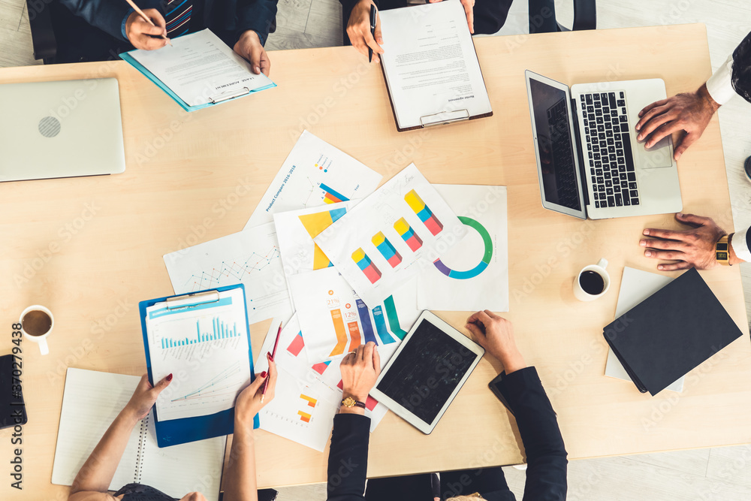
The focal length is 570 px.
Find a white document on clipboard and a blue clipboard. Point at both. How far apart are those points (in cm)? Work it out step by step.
White document on clipboard: pixel (201, 70), depth ≈ 128.5 cm
Blue clipboard: pixel (197, 422), depth ≈ 123.6 cm
Difference in the image plane ≈ 77.9 cm
Depth difference = 128.5 - 123.6 = 4.9 cm
Distance = √(difference in the image plane² + depth difference²) = √(77.9² + 4.9²) = 78.1 cm
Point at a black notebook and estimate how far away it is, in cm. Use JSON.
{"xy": [671, 333], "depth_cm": 130.8}
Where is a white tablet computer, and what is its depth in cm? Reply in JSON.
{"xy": [427, 372], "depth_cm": 129.2}
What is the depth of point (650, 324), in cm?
131.7
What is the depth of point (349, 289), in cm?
132.4
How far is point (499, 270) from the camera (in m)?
1.350
